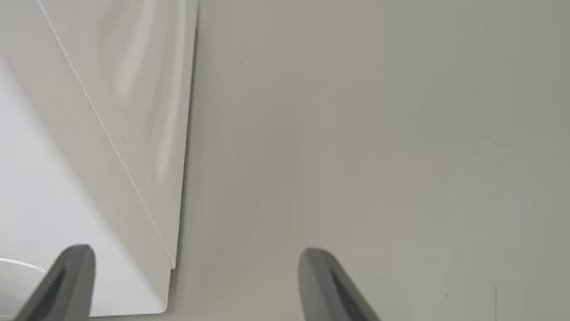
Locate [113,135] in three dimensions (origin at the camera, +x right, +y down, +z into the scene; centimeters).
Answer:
(-9.9, -1.5, 29.4)

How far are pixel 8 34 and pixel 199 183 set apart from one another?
11.11 inches

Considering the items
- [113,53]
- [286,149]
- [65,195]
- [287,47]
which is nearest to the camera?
[65,195]

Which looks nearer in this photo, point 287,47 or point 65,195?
point 65,195

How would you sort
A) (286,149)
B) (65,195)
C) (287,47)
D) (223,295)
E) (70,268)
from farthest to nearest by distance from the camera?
1. (287,47)
2. (286,149)
3. (223,295)
4. (65,195)
5. (70,268)

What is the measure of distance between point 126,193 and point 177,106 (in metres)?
0.17

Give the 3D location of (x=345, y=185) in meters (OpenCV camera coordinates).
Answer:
(0.049, 0.021, 0.446)

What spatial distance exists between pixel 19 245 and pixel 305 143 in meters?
0.27

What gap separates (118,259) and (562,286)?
28.9 cm

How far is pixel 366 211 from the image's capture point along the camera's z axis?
42.9 cm

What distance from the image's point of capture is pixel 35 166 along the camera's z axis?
8.88 inches

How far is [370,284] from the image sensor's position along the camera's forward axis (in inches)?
15.31

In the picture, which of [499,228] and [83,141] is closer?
[83,141]

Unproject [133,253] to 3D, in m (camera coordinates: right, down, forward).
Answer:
(-0.091, 0.057, 0.306)

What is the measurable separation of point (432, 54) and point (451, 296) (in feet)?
0.82

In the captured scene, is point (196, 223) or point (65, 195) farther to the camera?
point (196, 223)

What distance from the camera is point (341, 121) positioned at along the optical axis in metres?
0.49

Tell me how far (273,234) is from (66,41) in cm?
23.6

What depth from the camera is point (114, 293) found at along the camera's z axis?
33.2 cm

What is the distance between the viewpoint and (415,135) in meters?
0.47

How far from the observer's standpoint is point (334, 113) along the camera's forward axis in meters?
0.50

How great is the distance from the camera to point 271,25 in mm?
599

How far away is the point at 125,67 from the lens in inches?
13.12
